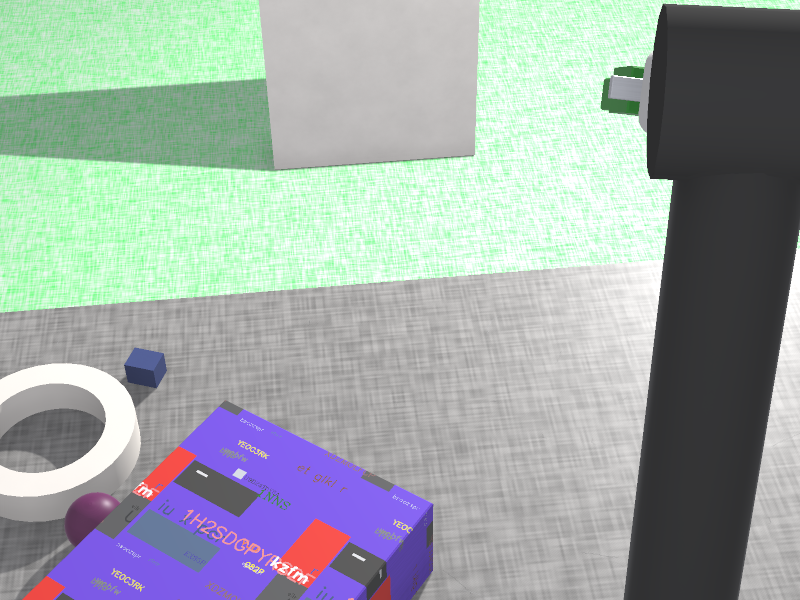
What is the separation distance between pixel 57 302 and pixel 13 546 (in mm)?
1243

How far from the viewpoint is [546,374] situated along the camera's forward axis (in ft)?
2.95

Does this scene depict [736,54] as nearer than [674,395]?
Yes

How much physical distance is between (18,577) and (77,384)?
13.7 cm

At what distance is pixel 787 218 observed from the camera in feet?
1.35

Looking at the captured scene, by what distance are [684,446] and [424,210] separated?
171.6cm

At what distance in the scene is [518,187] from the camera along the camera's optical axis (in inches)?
86.37

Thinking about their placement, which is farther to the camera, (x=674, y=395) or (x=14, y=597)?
(x=14, y=597)

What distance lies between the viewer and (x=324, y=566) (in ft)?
2.31

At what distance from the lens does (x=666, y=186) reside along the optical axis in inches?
86.26

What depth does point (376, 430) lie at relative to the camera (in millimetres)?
862

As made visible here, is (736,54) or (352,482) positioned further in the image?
(352,482)

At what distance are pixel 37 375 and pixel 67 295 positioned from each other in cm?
117.2

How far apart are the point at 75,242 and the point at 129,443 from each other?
133.4 centimetres

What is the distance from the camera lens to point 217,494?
743 millimetres

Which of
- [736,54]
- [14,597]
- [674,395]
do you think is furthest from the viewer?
[14,597]

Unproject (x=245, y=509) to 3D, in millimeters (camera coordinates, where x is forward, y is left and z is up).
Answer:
(735, 86, -116)

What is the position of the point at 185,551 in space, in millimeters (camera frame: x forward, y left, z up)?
(714, 116, -136)

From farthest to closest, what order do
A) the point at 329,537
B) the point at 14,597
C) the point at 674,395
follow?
the point at 14,597 > the point at 329,537 > the point at 674,395

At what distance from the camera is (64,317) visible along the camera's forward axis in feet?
3.10

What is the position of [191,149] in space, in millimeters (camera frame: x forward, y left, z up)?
(2284, 359, 259)

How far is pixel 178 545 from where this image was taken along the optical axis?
71.7 centimetres

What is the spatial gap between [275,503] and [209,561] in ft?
0.17
